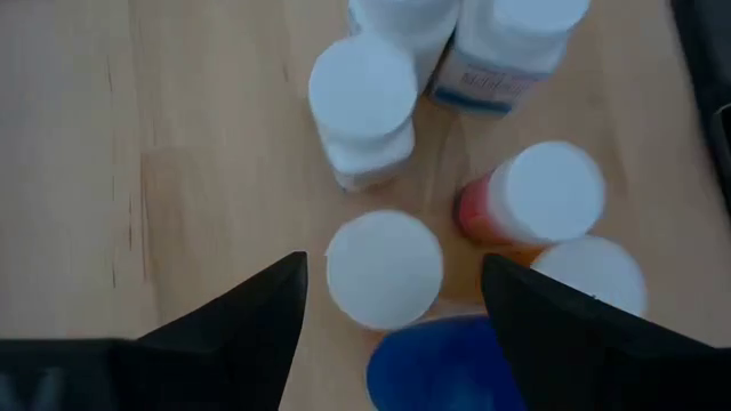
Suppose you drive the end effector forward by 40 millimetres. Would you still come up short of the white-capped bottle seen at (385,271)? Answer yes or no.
No.
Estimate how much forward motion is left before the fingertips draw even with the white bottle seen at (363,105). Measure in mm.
About 39 millimetres.
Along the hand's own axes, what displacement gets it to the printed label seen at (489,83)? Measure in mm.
Right: 49 millimetres, then up: 51 millimetres, then forward: 93 millimetres.
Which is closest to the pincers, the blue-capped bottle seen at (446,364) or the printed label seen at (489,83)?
The blue-capped bottle.
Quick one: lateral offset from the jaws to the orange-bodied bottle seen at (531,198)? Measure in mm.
Right: 50 millimetres.
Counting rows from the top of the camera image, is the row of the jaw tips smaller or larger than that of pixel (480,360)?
Smaller.
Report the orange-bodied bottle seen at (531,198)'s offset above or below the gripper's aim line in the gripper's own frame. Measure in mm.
Up: 13 millimetres.
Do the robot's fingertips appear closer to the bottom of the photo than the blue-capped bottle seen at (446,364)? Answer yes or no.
No.
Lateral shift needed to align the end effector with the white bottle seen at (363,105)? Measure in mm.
Left: 12 millimetres.
